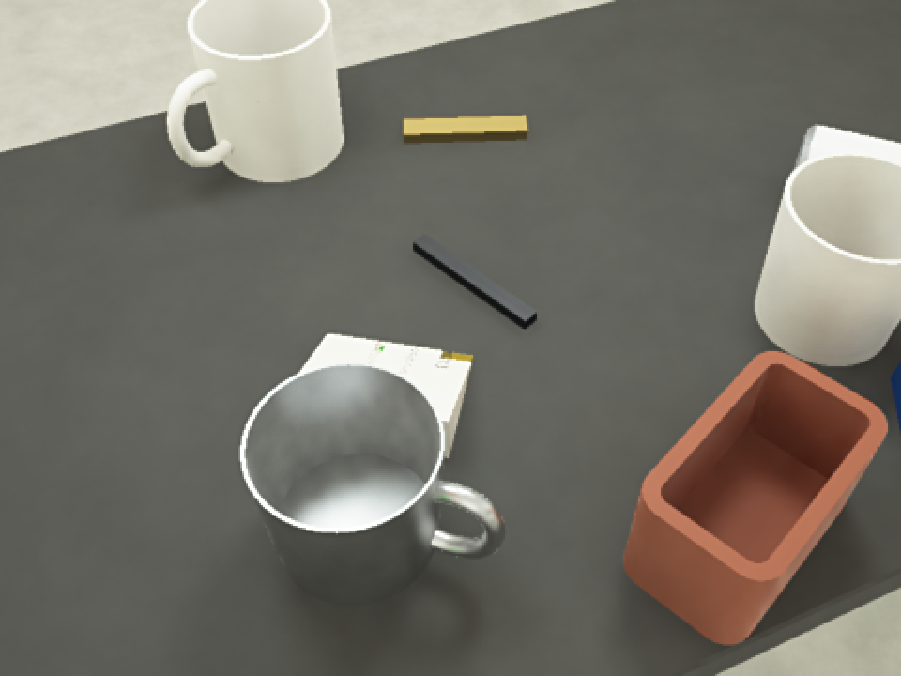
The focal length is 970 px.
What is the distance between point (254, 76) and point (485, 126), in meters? 0.17
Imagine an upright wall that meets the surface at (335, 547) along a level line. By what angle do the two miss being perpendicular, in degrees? 88
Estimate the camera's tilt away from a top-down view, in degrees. 40
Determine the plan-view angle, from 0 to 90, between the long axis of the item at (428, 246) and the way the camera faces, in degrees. 45
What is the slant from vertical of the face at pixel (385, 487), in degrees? 90
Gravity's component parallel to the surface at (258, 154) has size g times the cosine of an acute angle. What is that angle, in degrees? 1
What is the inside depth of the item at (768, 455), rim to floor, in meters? 0.06
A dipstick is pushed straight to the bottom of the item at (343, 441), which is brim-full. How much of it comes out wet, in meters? 0.07
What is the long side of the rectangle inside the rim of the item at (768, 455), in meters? 0.11
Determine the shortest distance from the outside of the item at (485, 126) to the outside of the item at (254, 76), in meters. 0.04
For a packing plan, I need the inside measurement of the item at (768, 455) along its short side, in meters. 0.05
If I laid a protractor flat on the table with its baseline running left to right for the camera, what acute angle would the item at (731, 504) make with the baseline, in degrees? 47
